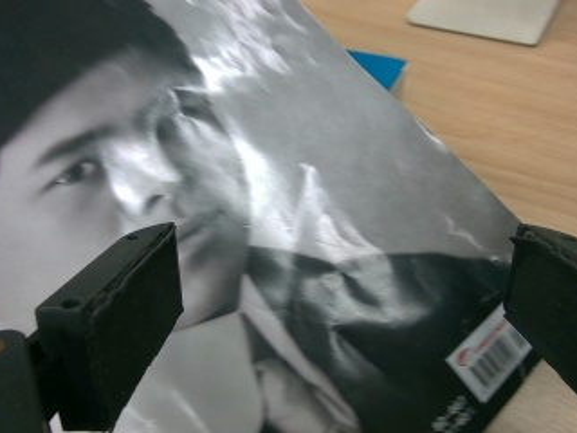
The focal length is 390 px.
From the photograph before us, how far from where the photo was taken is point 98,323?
0.063 m

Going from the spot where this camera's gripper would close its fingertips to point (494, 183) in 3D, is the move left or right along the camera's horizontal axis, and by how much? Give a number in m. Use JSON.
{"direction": "right", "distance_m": 0.081}

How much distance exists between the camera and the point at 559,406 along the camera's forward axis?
0.126 meters

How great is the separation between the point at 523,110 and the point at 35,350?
22.1cm

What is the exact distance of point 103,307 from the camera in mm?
64

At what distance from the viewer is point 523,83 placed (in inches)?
8.02

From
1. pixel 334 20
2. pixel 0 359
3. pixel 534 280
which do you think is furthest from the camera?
pixel 334 20

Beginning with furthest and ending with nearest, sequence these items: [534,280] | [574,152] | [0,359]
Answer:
[574,152] → [534,280] → [0,359]

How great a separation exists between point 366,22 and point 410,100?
0.282 ft

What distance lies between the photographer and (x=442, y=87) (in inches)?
8.55

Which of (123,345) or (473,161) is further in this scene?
(473,161)

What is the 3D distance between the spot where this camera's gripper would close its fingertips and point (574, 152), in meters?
0.139

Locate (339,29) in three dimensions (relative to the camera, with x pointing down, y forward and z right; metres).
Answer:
(-0.131, 0.272, 0.036)

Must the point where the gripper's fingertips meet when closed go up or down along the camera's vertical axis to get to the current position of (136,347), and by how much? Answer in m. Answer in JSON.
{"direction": "down", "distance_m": 0.018}

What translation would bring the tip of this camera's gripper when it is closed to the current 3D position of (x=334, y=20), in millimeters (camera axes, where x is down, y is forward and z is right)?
(-147, 167, 19)

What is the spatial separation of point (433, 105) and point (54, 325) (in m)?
0.205

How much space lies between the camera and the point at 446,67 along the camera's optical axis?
225mm

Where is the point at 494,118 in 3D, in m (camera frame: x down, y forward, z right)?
(-0.051, 0.196, 0.107)

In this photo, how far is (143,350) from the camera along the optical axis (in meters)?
0.079

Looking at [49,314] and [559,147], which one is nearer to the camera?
[49,314]

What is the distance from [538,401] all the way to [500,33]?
20.3 centimetres

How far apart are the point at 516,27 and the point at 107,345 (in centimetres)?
26.6

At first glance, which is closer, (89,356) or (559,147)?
(89,356)

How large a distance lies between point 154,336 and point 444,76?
210mm

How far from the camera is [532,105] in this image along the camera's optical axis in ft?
0.639

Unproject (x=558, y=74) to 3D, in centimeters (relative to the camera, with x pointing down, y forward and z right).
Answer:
(-7.6, 20.1, 14.4)

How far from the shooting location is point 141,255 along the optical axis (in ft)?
0.260
